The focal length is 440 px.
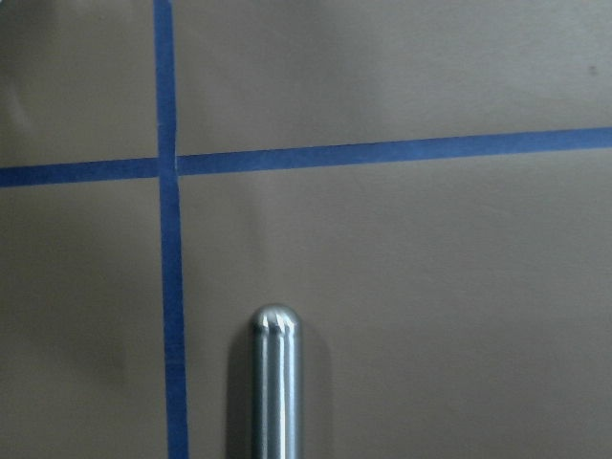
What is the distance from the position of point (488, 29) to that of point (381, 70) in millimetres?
55

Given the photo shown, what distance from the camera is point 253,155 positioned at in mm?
212

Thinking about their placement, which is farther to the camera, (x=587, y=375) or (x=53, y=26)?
(x=53, y=26)

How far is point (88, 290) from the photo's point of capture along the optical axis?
0.211 meters

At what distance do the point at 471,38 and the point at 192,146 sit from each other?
0.469ft

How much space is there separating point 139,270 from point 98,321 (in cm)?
3.1

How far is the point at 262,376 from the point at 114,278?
0.085 m

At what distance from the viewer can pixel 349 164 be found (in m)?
0.210

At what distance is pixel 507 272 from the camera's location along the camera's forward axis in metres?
0.202

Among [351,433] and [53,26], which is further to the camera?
[53,26]

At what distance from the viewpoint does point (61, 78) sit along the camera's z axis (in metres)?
0.220

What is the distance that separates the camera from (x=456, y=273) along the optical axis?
203mm

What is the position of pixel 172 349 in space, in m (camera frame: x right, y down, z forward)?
(-0.062, 0.055, 0.207)

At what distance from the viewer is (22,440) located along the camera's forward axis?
0.207 m

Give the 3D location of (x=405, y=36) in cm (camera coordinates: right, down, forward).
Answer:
(4.8, -9.4, 21.3)

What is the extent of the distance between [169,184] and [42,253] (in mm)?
70

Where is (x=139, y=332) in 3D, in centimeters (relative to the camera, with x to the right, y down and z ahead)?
(-7.8, 4.7, 20.8)

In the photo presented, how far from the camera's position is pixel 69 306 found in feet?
0.692

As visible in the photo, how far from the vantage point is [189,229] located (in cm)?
21.1
